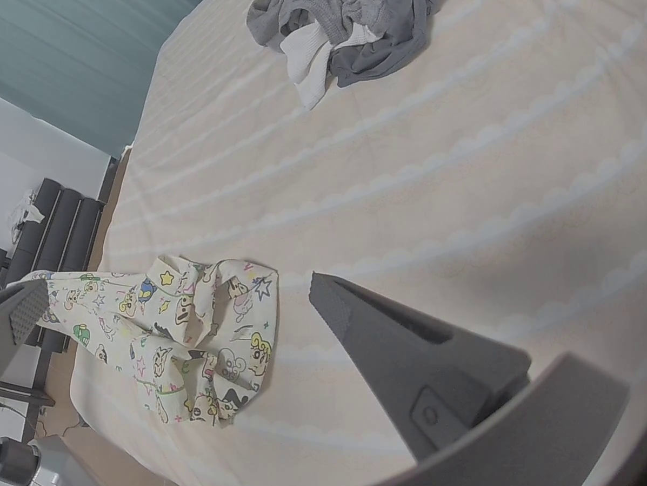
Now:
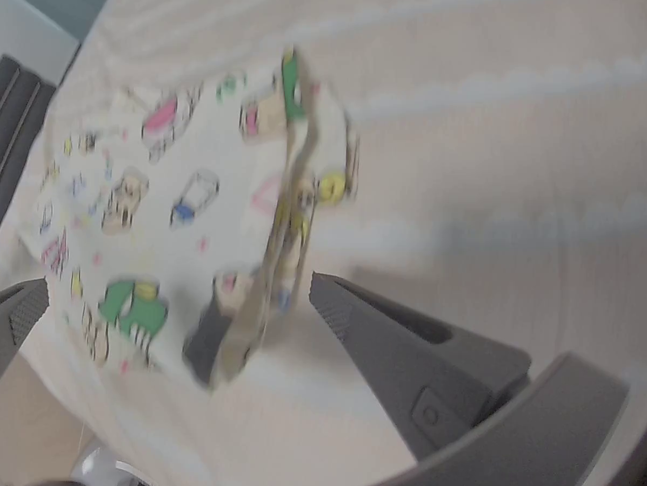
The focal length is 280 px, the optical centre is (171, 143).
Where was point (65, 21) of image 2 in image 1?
[95, 140]
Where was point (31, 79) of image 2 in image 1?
[72, 197]
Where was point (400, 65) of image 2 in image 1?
[322, 251]
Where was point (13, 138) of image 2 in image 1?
[62, 253]
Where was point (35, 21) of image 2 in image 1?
[69, 144]
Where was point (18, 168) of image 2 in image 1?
hidden
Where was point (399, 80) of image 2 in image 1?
[321, 262]
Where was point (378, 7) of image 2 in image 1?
[313, 203]
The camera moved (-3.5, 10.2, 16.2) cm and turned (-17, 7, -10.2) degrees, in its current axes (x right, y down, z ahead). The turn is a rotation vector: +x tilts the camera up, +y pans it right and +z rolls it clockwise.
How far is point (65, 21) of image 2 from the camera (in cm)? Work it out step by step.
In image 1: (95, 140)
Lens distortion: too large to triangulate
Depth ≈ 208.1 cm
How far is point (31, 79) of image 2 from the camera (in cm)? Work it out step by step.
In image 1: (72, 197)
Lens distortion: too large to triangulate
Depth ≈ 191.3 cm
